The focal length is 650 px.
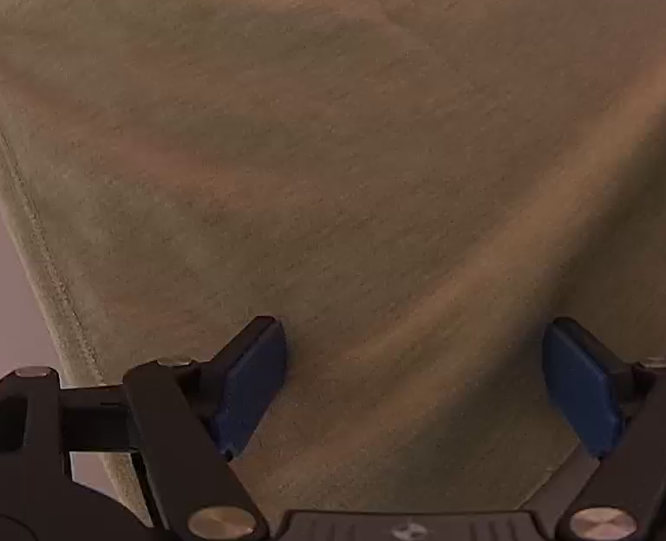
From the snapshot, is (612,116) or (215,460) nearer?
(215,460)

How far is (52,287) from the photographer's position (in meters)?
0.183

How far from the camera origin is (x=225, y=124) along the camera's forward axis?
0.197m

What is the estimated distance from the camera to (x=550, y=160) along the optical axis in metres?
0.185

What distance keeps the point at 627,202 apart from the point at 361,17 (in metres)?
0.107

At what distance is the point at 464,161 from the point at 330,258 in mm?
49

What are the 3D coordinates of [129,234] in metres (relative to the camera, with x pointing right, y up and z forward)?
(-0.061, 0.009, 0.186)

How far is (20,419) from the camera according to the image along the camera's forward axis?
3.57 inches

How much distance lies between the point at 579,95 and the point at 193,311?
0.136 metres

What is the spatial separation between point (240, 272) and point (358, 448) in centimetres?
5.8

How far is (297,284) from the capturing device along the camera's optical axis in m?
0.180

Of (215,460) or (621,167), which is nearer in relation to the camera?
(215,460)

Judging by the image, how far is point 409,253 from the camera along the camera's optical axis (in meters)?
0.181

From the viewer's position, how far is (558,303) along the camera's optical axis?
172mm

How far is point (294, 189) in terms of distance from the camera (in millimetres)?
188

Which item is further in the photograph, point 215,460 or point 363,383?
point 363,383

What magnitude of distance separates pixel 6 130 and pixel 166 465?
16.7 cm

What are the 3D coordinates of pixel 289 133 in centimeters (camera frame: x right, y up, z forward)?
(-1.4, 4.2, 19.4)

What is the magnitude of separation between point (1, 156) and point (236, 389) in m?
0.135

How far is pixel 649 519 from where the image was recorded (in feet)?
0.202

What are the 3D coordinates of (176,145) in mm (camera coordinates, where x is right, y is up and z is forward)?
(-49, 38, 195)
